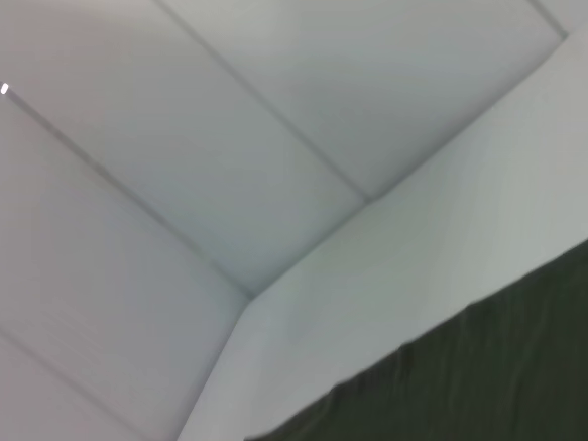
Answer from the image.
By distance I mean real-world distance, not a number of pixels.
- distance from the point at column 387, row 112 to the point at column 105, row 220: 59 centimeters
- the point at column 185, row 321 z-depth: 119 centimeters
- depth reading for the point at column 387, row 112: 95 centimeters
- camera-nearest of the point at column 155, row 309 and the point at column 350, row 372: the point at column 350, row 372
